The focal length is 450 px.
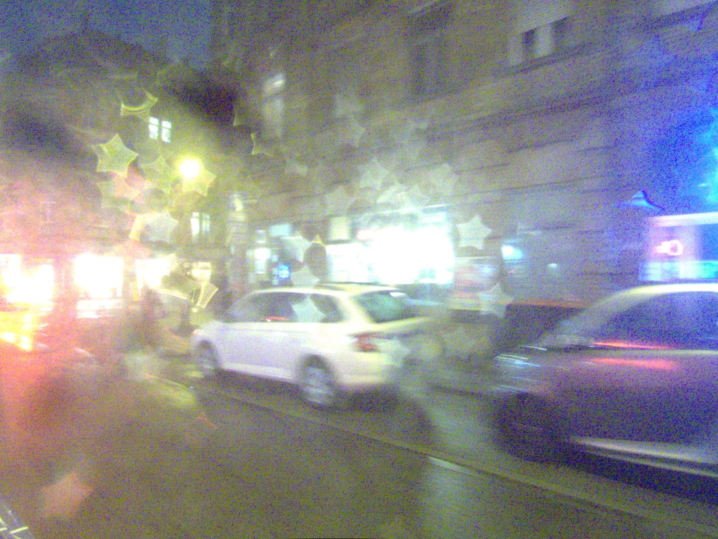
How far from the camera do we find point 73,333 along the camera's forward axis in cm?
1233

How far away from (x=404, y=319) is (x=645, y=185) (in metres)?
4.77

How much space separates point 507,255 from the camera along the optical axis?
8681 mm

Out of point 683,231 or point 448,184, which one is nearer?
point 683,231

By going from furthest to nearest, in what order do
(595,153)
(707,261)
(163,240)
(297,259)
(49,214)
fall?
(163,240), (49,214), (297,259), (595,153), (707,261)

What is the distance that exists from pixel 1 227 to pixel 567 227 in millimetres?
41122

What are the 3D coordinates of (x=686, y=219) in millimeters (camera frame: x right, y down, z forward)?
(5032, -742, 7136)

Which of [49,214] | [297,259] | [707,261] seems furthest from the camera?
[49,214]

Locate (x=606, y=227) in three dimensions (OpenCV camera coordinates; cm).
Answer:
(410, -68, 762)

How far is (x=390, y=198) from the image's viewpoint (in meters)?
10.5

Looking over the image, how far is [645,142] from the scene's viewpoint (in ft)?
23.7

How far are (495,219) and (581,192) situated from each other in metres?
1.57

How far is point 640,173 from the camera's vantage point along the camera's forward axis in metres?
7.24

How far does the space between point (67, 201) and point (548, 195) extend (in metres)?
31.5

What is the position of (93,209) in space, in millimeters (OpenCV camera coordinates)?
(-18793, -4117, 30738)

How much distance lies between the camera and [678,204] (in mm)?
7210

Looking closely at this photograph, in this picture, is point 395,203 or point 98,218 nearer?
point 395,203

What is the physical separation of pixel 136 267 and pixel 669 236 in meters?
33.6

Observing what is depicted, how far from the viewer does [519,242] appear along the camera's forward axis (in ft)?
28.3

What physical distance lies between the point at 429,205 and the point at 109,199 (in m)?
29.6

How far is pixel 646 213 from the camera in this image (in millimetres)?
7284

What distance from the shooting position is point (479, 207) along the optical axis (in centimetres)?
900

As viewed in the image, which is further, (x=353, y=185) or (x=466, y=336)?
(x=353, y=185)
